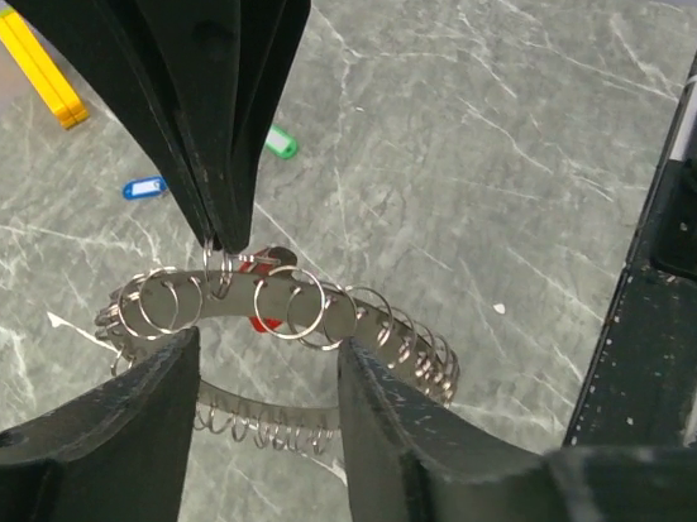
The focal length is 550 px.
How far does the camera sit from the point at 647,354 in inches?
16.35

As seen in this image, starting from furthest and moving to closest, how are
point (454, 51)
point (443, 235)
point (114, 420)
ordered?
point (454, 51) → point (443, 235) → point (114, 420)

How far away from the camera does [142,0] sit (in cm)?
9.5

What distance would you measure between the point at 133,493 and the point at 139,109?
8.3 centimetres

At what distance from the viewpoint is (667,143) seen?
20.75 inches

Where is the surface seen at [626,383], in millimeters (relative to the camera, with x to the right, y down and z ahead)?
(196, 88, 405)

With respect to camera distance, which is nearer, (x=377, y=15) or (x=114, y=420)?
(x=114, y=420)

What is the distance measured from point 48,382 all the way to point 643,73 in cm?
63.3

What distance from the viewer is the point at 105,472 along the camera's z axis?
2.78 inches

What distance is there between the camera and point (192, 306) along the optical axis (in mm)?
171

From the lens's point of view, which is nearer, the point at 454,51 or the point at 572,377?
the point at 572,377

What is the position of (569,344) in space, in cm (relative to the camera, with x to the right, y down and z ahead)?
(16.5, 6.3, 42.7)

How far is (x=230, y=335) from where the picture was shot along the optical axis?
1.478 ft

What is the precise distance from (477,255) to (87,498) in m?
0.435

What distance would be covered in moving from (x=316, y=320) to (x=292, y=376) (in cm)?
26.4

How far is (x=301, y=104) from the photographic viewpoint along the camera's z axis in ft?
1.966

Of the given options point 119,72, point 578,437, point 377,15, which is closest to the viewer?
point 119,72

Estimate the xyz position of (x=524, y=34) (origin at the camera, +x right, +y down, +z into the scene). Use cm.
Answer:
(19.0, -24.7, 62.6)

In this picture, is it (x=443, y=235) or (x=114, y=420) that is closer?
(x=114, y=420)

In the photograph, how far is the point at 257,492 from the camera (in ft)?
1.249

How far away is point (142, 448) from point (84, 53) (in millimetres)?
79

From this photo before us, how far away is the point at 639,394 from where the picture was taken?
0.400 m

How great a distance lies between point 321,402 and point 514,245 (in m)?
0.210
